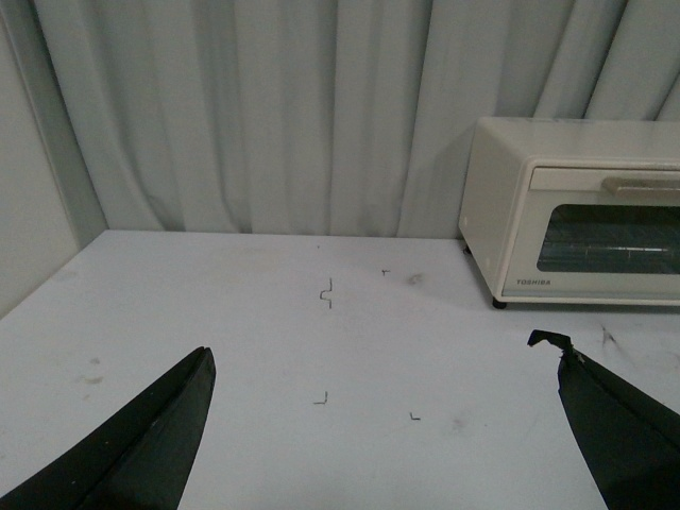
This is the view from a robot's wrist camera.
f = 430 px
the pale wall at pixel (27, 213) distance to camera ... 54 cm
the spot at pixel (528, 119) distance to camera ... 56 cm
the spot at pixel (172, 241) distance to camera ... 67 cm
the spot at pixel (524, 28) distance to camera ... 52 cm
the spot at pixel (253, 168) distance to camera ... 62 cm
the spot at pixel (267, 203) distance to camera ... 65 cm
